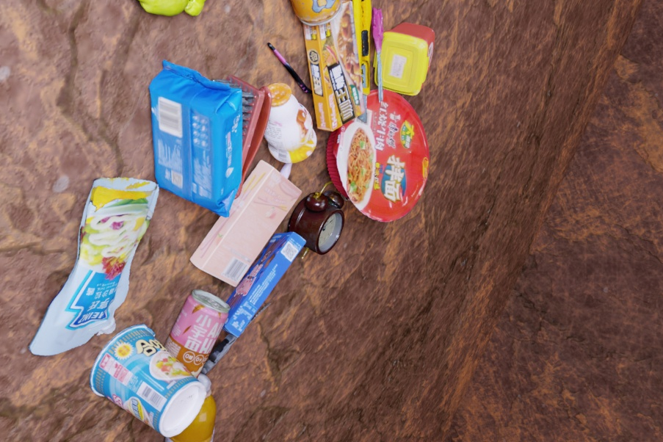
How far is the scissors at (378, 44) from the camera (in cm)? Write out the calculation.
Edge pixels: (379, 9), (379, 102)
Physical size across the line of sight ≈ 13.0 cm
Size in pixels = 102 - 9 = 93 px
Focal length ≈ 670 px
Depth = focal length × physical size / size in pixels = 670 × 13.0 / 93 = 93.7 cm
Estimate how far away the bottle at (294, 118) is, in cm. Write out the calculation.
Edge pixels: (283, 83), (283, 163)
Physical size across the line of sight ≈ 9.9 cm
Size in pixels = 163 - 83 = 80 px
Depth = focal length × physical size / size in pixels = 670 × 9.9 / 80 = 82.9 cm
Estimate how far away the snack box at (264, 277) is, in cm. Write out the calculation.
Edge pixels: (294, 232), (225, 330)
Physical size across the line of sight ≈ 16.6 cm
Size in pixels = √((294 - 225)² + (330 - 232)²) = 120 px
Depth = focal length × physical size / size in pixels = 670 × 16.6 / 120 = 92.7 cm
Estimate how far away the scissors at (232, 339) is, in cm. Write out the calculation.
Edge pixels: (266, 302), (201, 374)
Physical size across the line of sight ≈ 14.0 cm
Size in pixels = √((266 - 201)² + (374 - 302)²) = 97 px
Depth = focal length × physical size / size in pixels = 670 × 14.0 / 97 = 96.7 cm
